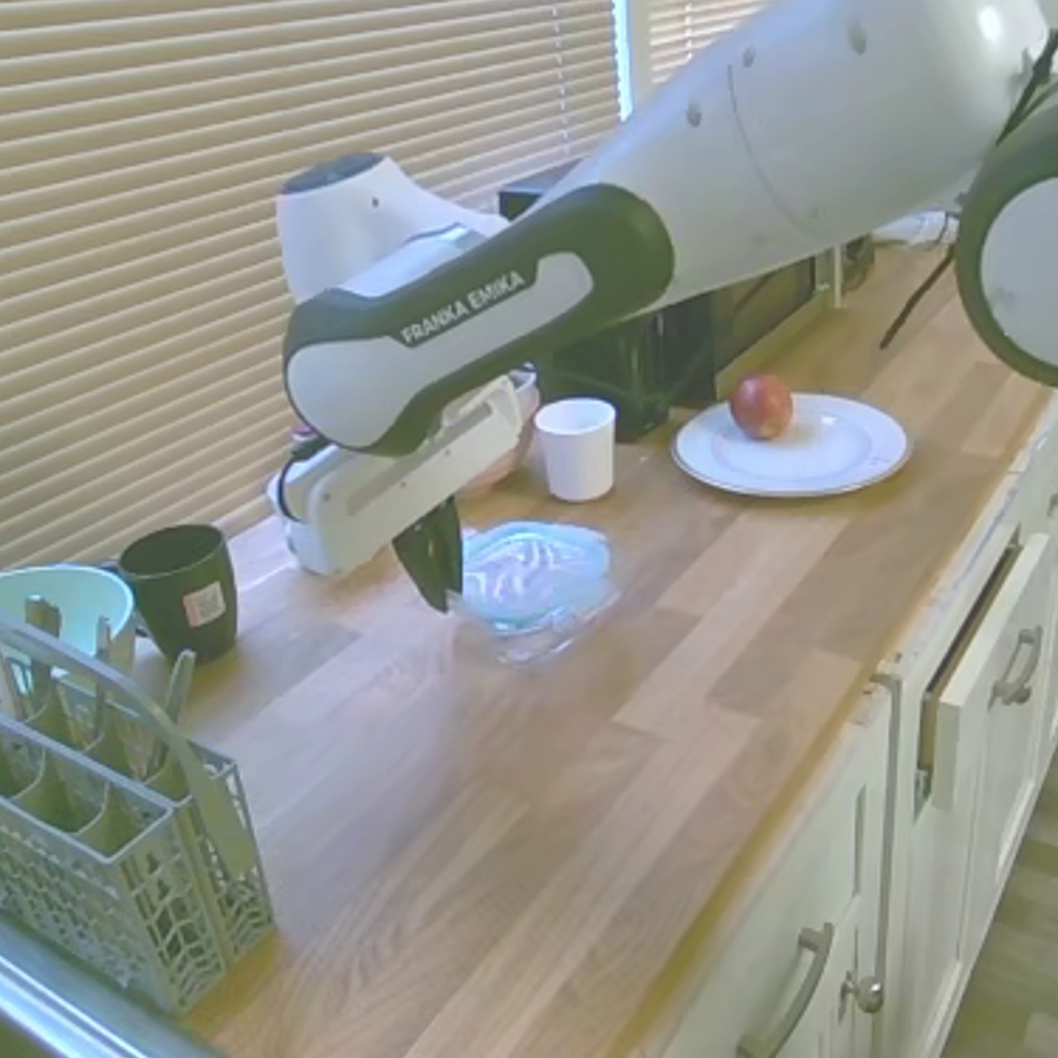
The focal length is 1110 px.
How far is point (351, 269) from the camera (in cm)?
67.4
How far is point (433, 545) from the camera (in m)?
0.834
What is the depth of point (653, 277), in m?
0.502
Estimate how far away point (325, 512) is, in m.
0.732
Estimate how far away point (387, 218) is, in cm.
66.0
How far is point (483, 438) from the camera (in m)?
0.835
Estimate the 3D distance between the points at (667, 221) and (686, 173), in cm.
2.2
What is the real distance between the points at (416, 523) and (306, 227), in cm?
24.0
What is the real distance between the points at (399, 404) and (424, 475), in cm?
21.8
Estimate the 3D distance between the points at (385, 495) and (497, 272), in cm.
29.4
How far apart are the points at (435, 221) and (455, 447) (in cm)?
20.5
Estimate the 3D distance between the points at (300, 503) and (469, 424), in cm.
14.7
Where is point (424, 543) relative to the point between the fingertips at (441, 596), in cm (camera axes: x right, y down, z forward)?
-0.4, -4.5, -5.0
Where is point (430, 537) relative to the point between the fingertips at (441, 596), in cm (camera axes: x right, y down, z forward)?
0.0, -5.0, -4.7
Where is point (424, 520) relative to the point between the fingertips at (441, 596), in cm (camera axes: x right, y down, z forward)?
-0.2, -6.3, -5.7
